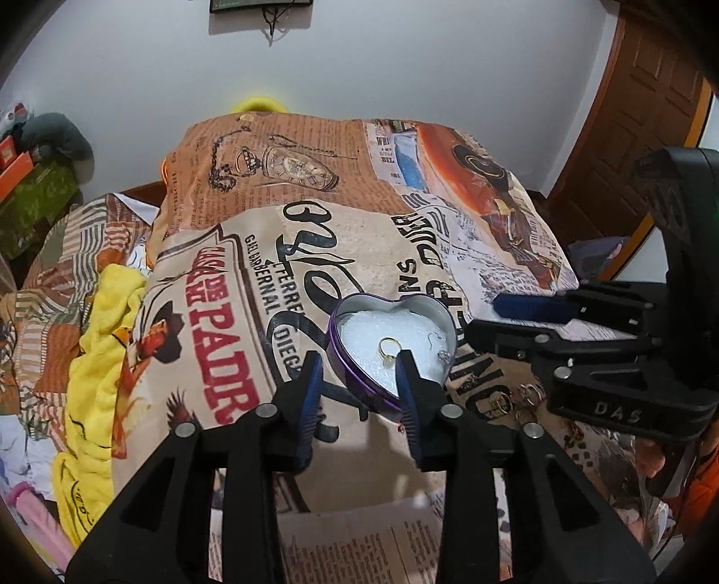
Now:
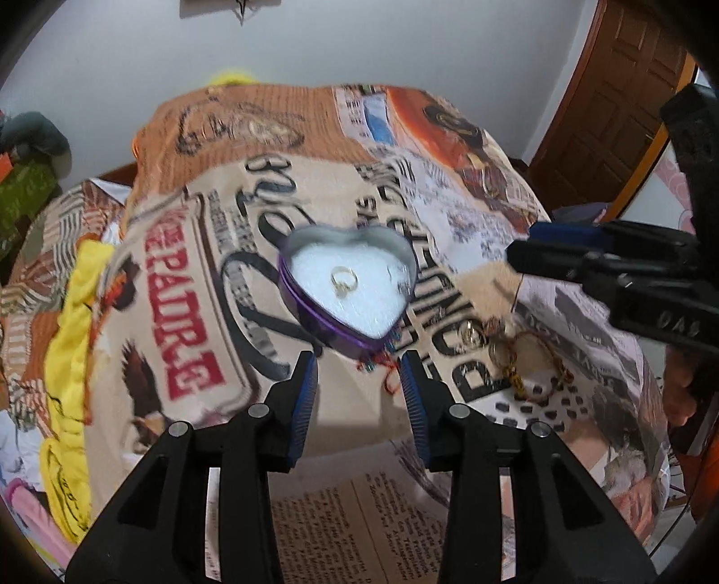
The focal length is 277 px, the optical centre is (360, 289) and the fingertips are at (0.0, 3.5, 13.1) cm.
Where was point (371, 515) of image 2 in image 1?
[407, 554]
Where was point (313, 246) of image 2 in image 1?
[360, 313]
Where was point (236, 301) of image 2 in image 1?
[285, 364]
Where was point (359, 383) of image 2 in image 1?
[399, 442]
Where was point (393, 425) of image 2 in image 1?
[427, 479]
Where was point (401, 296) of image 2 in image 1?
[440, 365]
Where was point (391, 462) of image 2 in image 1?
[426, 512]
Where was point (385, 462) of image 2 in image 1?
[421, 511]
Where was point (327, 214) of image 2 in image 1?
[370, 276]
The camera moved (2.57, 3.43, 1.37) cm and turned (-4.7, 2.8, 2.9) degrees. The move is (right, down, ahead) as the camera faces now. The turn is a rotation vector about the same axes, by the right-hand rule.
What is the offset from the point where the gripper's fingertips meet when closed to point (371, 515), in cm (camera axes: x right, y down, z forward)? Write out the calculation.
Match in image 1: (407, 554)
Lens distortion: too large to triangulate
Depth ≈ 11.2 cm
Right of the camera ≈ 0.6 cm
Down from the camera ≈ 12.1 cm
Offset = (right, down, depth) − fingertips = (0.6, 12.1, 11.2) − (0.0, 3.5, 13.1) = (0.6, 8.6, -1.9) cm
Would closing now pinch that exact spot? no
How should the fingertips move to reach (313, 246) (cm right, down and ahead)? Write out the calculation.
Match in image 1: (360, 313)
Lens distortion: small
With the camera's turn undone = (360, 313) rotated by (4.7, -2.8, -2.9) degrees = (347, 291)
Disparity in y = 291 − 246 = 45 px
Pixels from centre = 291 − 289 = 2 px
Depth = (focal length × move down − pixels from centre × move ahead) / disparity = (277 × 3.43 − 2 × 1.37) / 45 = (950.11 − 2.74) / 45 = 947.37 / 45 = 21.1 cm
Right of the camera = (x − centre x) × depth / focal length = (313 − 360) × 21.1 / 277 = -3.6 cm
Down from the camera = (y − centre y) × depth / focal length = (246 − 289) × 21.1 / 277 = -3.3 cm
Offset = (right, down, depth) − fingertips = (-3.6, -3.3, 21.1) − (0.0, 3.5, 13.1) = (-3.6, -6.8, 8.0) cm
Would closing now pinch that exact spot? no
